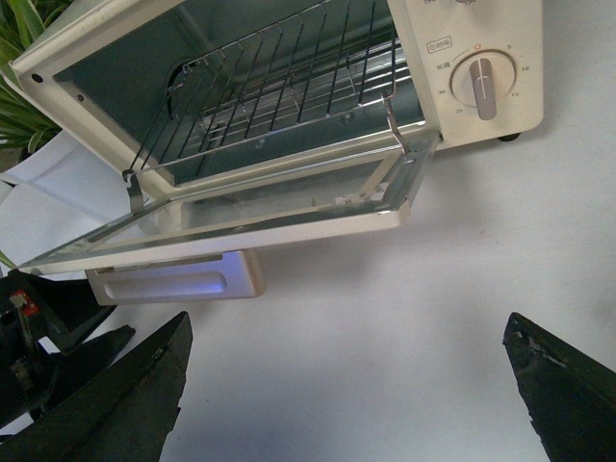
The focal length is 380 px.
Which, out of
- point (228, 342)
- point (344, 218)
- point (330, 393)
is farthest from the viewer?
point (228, 342)

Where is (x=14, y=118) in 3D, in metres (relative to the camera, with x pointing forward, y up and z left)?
(0.412, 0.127, 0.319)

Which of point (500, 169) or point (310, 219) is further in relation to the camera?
point (500, 169)

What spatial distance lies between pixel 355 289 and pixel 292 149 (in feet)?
0.47

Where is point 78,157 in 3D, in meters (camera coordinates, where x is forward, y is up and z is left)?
(0.426, 0.088, 0.258)

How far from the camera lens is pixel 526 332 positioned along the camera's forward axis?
9.1cm

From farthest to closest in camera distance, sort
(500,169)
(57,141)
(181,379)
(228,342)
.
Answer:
(57,141) → (228,342) → (500,169) → (181,379)

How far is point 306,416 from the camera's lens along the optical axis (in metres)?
0.25

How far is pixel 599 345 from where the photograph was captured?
0.654 ft

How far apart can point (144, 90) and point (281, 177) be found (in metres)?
0.18

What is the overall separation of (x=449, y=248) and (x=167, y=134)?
0.979 ft

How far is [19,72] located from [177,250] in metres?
0.22

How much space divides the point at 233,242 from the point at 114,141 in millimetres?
236

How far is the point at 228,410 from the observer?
0.28 meters

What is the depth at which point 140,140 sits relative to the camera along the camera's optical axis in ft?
1.21

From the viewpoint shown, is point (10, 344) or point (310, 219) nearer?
point (310, 219)

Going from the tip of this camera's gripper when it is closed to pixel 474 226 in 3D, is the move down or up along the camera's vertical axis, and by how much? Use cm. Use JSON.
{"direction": "up", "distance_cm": 2.9}

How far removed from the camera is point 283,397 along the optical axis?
0.27m

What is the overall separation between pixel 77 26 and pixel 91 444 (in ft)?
0.91

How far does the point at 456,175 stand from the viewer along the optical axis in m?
0.30

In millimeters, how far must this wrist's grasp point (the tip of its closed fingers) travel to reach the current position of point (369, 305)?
179

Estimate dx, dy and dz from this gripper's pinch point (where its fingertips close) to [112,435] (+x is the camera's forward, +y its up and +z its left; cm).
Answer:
(-3.5, -1.2, 4.2)

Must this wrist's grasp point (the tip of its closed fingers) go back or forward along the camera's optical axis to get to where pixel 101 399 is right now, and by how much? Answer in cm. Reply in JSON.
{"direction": "back", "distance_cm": 3.3}

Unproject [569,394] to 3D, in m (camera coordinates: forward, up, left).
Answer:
(0.077, -0.032, -0.053)

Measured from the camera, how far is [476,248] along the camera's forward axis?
0.26m

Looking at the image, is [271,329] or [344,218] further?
[271,329]

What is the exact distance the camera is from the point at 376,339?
0.26 m
